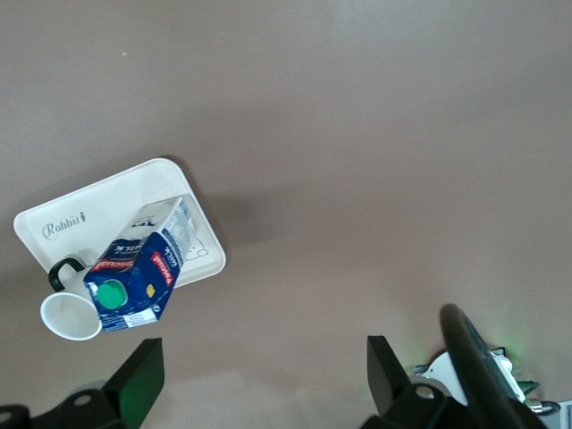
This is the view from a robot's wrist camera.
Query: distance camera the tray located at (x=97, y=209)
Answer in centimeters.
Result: 56.1 cm
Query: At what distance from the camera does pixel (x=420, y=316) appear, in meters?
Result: 0.661 m
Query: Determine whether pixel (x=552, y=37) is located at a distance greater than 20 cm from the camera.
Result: yes
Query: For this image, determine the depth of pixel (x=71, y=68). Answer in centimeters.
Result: 47.8 cm
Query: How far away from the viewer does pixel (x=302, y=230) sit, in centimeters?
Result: 58.3 cm
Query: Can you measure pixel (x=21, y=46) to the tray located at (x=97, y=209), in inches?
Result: 9.6 in
